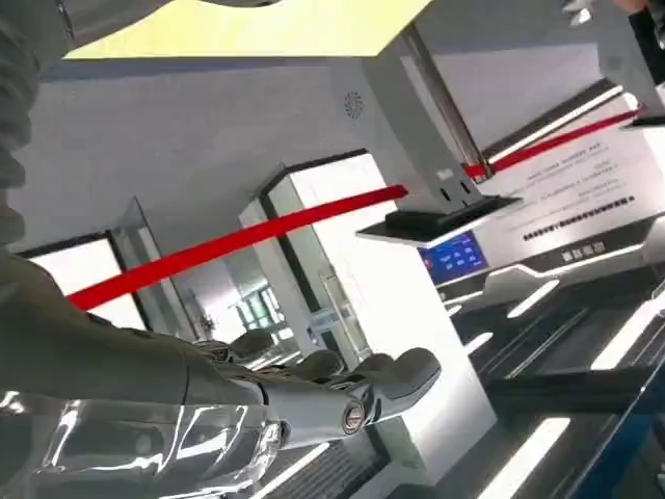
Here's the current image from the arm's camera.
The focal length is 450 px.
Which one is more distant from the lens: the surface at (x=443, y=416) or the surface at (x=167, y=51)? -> the surface at (x=443, y=416)
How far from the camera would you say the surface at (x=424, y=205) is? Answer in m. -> 1.45 m
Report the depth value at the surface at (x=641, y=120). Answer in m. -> 2.79 m
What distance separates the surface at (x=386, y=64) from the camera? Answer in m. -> 1.50 m
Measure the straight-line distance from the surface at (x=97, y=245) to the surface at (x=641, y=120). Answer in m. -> 3.59 m
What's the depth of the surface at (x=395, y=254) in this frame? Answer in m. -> 3.72 m
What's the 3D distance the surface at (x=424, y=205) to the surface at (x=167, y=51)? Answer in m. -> 1.13 m
